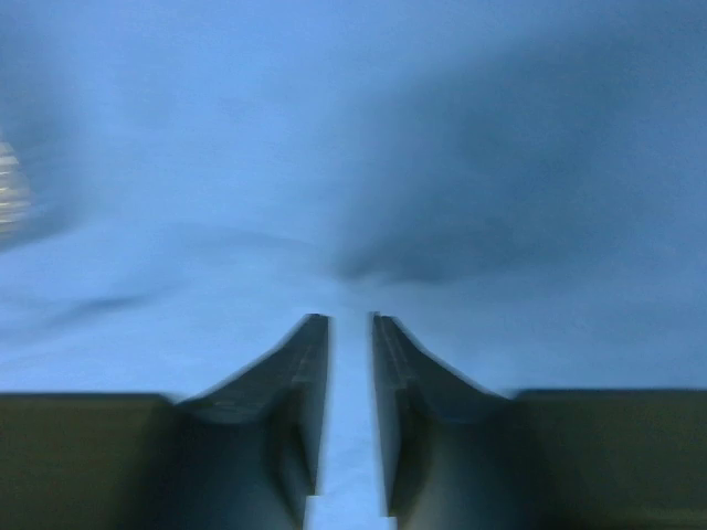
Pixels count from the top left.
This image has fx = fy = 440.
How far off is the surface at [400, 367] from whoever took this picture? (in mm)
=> Its depth is about 92 millimetres.
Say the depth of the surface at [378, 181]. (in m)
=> That's 0.142 metres.
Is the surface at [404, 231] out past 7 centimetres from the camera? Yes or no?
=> yes
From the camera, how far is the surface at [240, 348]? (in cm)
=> The depth is 18.9 centimetres.
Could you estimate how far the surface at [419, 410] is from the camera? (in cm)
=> The surface at [419, 410] sits about 6.6 centimetres away.
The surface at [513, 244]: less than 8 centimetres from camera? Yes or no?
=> no
